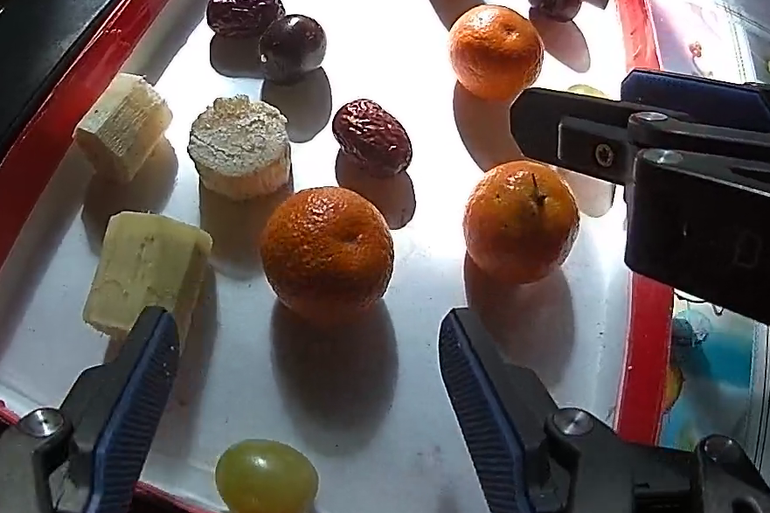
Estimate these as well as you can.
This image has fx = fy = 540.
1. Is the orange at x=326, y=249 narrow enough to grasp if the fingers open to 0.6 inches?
No.
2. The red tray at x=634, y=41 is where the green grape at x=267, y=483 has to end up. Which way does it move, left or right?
Right.
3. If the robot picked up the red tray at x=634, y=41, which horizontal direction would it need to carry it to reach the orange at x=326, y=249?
Left.
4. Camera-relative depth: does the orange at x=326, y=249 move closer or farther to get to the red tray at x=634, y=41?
Farther.
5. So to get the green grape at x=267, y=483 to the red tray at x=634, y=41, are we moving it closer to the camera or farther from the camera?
Farther.
